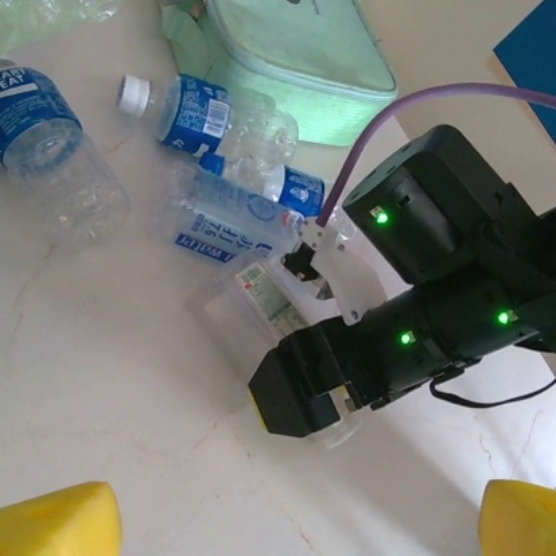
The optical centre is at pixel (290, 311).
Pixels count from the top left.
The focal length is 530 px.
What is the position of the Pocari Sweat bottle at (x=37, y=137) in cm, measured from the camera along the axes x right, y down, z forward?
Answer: (-17.3, -11.9, 35.9)
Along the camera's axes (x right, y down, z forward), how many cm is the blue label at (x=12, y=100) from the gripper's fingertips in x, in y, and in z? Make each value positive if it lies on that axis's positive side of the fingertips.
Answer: (-18.9, -17.8, 26.2)
